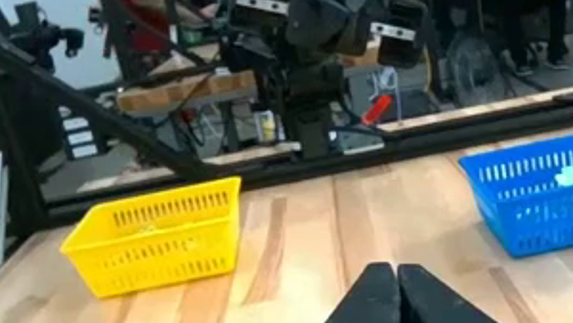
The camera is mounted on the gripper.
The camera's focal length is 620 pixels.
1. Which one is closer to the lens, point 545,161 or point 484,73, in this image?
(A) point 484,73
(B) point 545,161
B
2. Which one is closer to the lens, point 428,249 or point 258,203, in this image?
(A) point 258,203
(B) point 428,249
B
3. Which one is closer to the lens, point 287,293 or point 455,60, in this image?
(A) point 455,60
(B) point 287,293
B
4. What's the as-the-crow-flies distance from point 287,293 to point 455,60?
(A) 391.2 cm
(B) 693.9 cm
A
